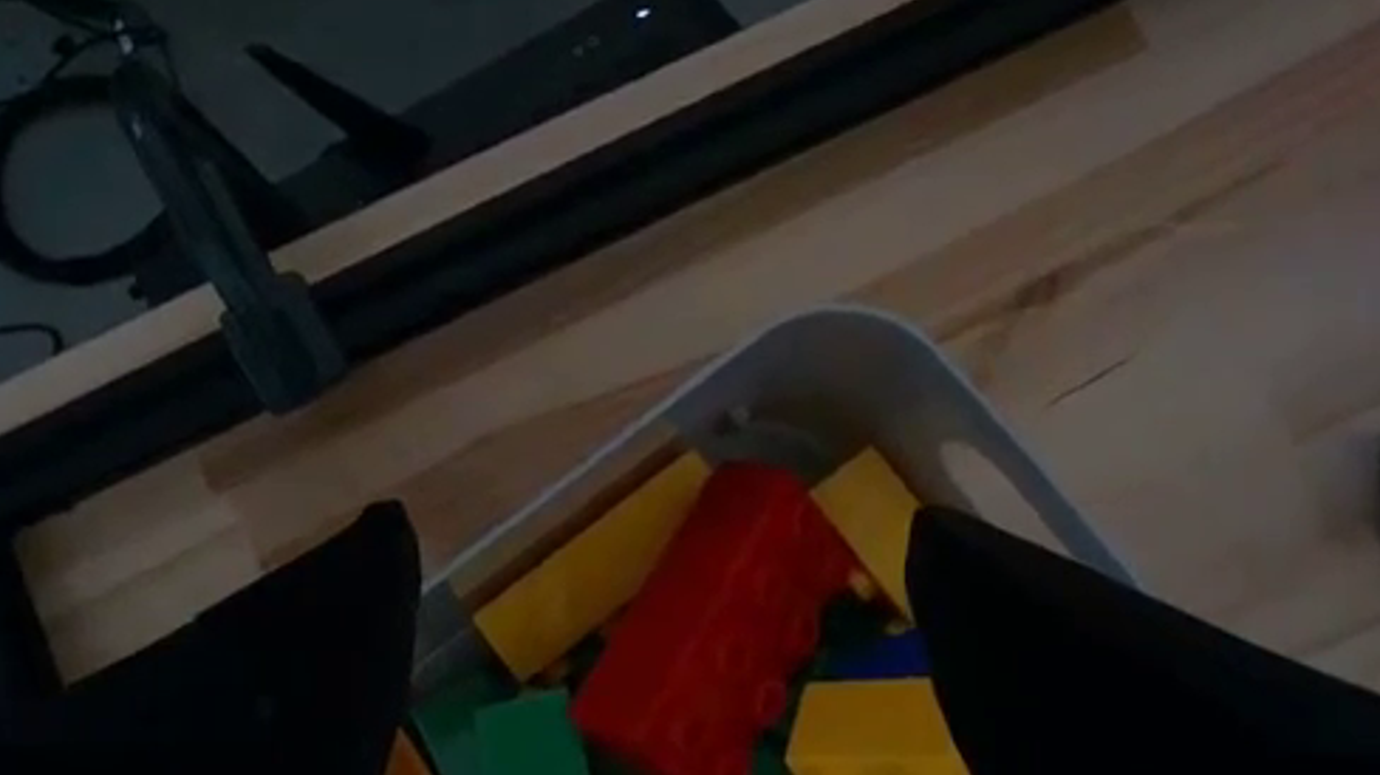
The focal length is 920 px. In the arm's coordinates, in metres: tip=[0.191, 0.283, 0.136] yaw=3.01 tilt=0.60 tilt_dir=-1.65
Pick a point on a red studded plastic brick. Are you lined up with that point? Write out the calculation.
Red studded plastic brick: pixel (685, 688)
Going straight down, the gripper lands at: (661, 587)
Offset right in the image ≈ 0.004 m
Offset up in the image ≈ -0.019 m
Image right, in the arm's axes = (cos(yaw), sin(yaw)) = (cos(3.01), sin(3.01)) = (-0.991, 0.131)
Image up, in the arm's axes = (-sin(yaw), cos(yaw)) = (-0.131, -0.991)
Move = offset right × image right + offset up × image up = 0.004 × (-0.991, 0.131) + (-0.019) × (-0.131, -0.991) = (-0.001, 0.019) m
Target = tip + move = (0.191, 0.283) + (-0.001, 0.019) = (0.190, 0.302) m
Length of the move = √((-0.001)² + 0.019²) = 0.019 m
Lined up (within 0.02 m)? 0.019 < 0.02, so yes
